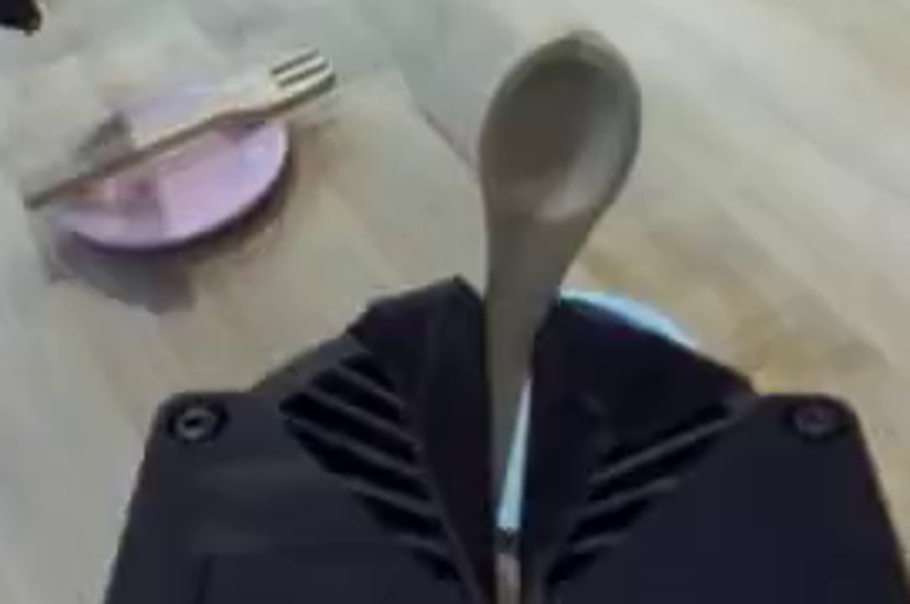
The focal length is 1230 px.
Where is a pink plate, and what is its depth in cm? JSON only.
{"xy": [169, 199], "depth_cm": 41.0}
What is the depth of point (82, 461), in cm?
34.4
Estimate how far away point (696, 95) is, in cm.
42.4
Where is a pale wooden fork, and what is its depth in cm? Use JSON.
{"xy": [297, 78], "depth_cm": 43.8}
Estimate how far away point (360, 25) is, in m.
0.480
